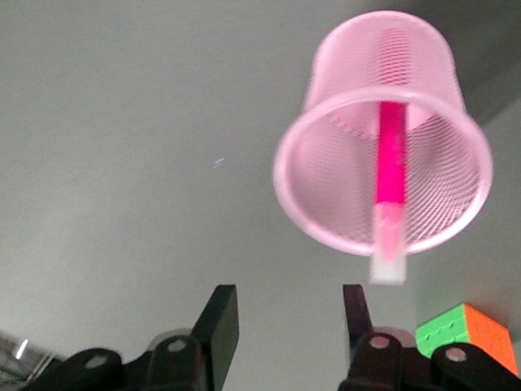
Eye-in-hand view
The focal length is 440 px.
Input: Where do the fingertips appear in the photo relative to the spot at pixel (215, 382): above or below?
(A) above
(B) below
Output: (A) above
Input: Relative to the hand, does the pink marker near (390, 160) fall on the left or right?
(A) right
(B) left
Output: (A) right
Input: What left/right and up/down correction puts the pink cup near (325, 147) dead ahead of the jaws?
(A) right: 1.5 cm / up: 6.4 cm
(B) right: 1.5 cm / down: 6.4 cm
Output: (A) right: 1.5 cm / up: 6.4 cm
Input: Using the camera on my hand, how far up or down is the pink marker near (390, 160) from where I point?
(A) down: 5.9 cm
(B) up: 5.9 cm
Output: (B) up: 5.9 cm
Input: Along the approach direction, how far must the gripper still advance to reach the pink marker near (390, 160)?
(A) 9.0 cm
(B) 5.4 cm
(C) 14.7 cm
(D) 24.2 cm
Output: (B) 5.4 cm
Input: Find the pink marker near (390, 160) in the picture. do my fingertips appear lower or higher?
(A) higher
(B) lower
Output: (B) lower
